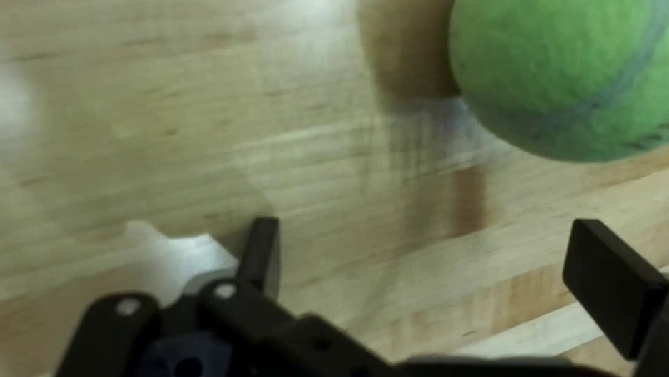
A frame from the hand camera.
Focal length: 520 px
distance from camera to the ball seen at (595, 38) (cm): 9.9
Distance (the ball seen at (595, 38), pixel (158, 72)) (cm): 9.8
front-most of pixel (144, 81), pixel (564, 188): pixel (144, 81)
